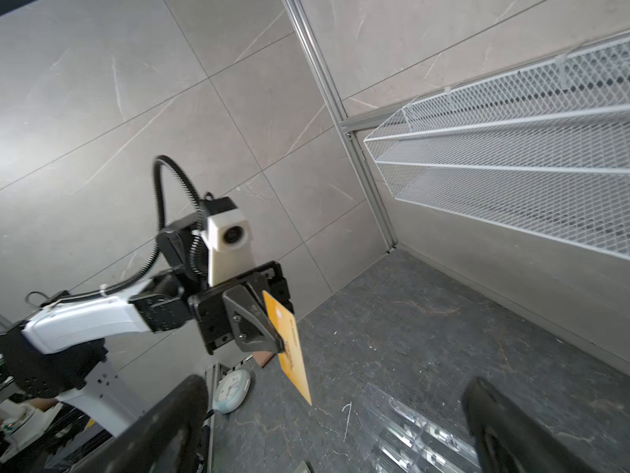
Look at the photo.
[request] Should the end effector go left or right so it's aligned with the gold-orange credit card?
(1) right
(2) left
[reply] (2)
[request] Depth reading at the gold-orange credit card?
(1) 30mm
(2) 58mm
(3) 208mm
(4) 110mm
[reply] (3)
